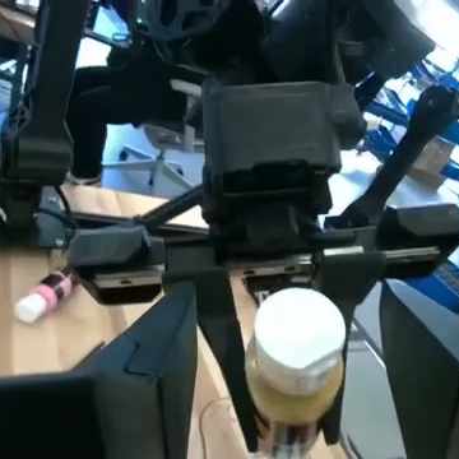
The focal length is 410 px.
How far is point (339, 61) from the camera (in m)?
0.193
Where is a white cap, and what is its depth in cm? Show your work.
Pixel: (298, 318)
Endpoints: (300, 288), (300, 394)
Size in pixels = 394 − 288 = 106 px
Real size ≈ 3.1 cm
Distance = focal length × real size ÷ size in pixels = 410 × 3.1 ÷ 106 = 12.0 cm
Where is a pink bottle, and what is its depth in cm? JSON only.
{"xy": [52, 291], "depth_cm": 47.9}
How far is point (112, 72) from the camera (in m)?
2.008
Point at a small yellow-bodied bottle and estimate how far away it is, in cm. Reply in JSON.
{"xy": [296, 370], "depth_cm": 11.4}
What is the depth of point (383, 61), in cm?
19.7
